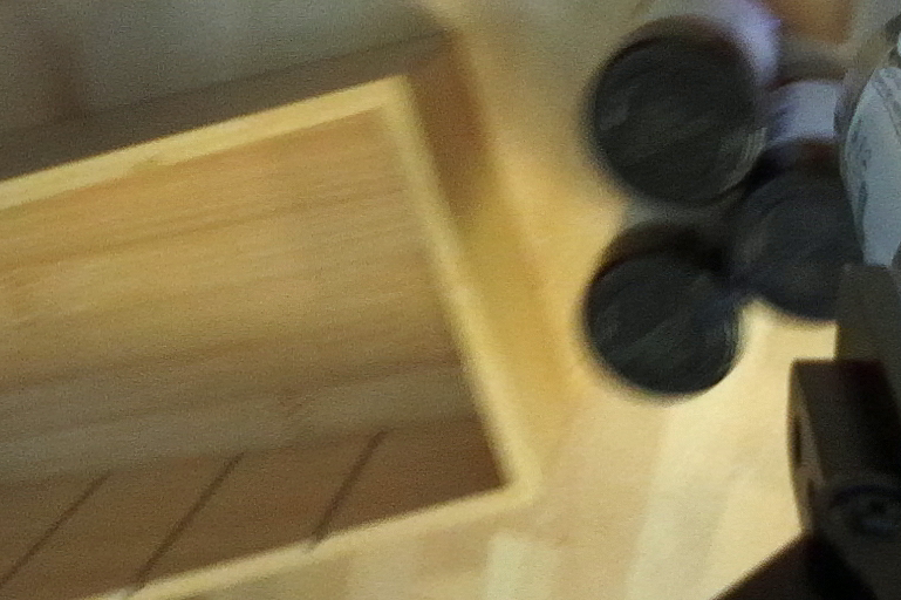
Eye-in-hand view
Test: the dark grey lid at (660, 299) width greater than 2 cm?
Yes
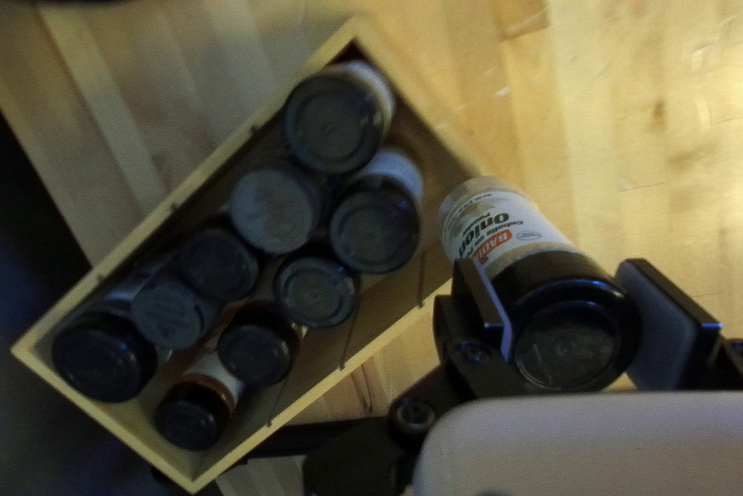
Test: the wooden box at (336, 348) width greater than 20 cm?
No
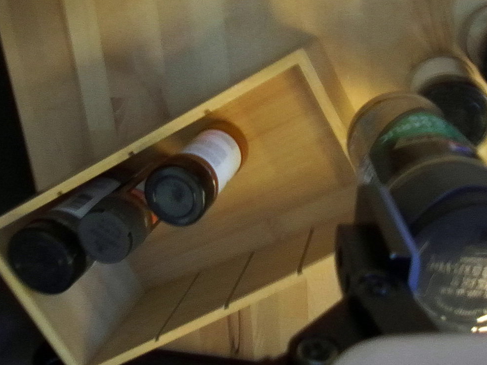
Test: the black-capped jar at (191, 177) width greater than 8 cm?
No
